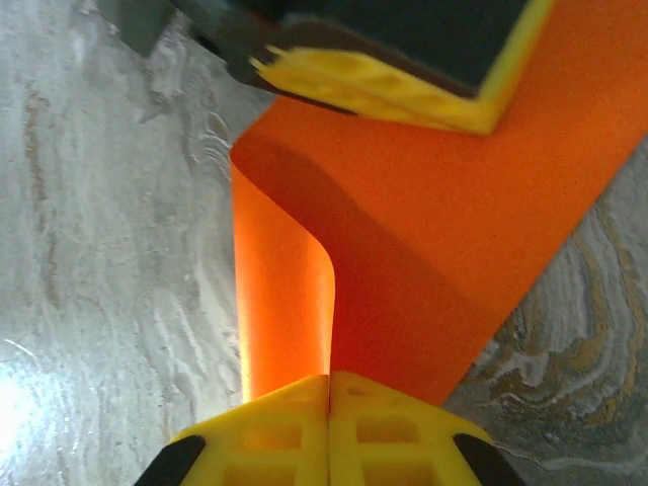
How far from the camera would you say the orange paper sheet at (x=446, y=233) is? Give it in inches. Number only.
3.7
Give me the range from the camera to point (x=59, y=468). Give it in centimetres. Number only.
15.7
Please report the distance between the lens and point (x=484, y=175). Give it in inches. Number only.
3.8
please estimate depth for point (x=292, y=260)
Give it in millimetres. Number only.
105
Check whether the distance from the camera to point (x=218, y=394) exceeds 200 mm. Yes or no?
No
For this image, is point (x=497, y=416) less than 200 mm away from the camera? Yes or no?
Yes
